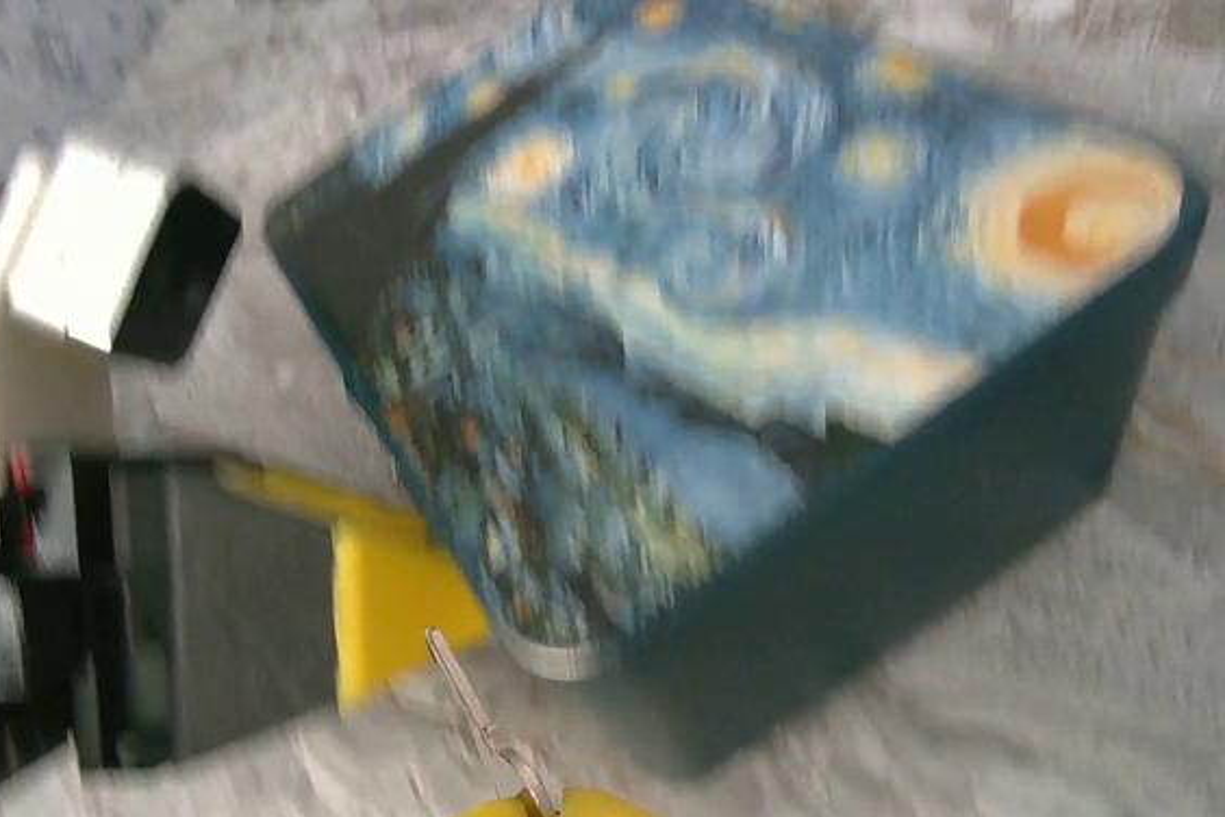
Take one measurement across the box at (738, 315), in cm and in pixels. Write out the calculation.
Physical span ≈ 12.9 cm
Edge pixels: (430, 525), (1046, 106)
Apparent span = sqrt((1046 - 430)^2 + (525 - 106)^2) = 745 px
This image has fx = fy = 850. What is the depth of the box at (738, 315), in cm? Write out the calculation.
Distance from the camera = focal length * physical span / apparent span = 850 * 12.9 / 745 = 14.7 cm
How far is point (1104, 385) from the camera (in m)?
0.145
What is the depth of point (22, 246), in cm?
16.8
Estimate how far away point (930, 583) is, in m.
0.168
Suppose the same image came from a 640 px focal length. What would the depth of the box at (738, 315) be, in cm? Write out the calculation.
Distance from the camera = focal length * physical span / apparent span = 640 * 12.9 / 745 = 11.1 cm
